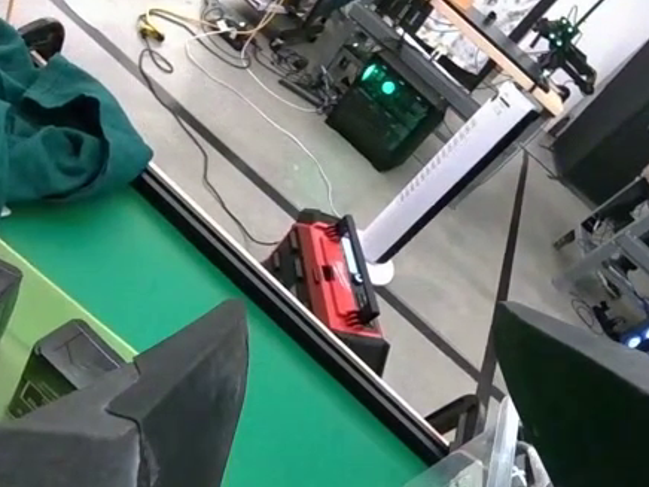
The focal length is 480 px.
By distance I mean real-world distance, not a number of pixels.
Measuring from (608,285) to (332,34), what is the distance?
2.729 metres

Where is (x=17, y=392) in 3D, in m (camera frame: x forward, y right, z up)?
(0.286, -0.180, -0.087)

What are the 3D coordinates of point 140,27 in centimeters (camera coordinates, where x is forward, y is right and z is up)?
(242.8, -92.5, 108.8)

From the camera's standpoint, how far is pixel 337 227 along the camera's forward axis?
1482mm

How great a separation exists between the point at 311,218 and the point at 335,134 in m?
1.563

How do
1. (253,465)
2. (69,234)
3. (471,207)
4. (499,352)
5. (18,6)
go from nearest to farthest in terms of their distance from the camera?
1. (499,352)
2. (253,465)
3. (69,234)
4. (18,6)
5. (471,207)

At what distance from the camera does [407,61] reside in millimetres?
2852

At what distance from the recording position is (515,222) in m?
3.758

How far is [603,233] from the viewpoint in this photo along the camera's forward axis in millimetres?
3661

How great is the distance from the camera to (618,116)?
179.07 inches

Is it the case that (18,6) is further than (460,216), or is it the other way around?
(460,216)

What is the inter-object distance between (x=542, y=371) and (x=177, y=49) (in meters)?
2.749

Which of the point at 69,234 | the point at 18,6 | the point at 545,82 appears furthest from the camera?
the point at 545,82

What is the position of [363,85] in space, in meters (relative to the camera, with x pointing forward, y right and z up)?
(2.906, 0.240, 0.954)

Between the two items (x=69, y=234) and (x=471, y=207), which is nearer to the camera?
(x=69, y=234)

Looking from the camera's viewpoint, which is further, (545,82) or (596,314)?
(596,314)

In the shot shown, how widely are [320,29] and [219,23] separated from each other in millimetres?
825

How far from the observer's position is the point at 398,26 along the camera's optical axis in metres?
3.192

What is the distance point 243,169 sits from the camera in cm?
219.4

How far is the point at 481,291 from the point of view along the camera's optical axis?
8.926 feet

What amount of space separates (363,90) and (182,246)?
8.686ft

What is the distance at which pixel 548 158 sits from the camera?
5427 mm

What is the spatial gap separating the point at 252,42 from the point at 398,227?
1.738 metres
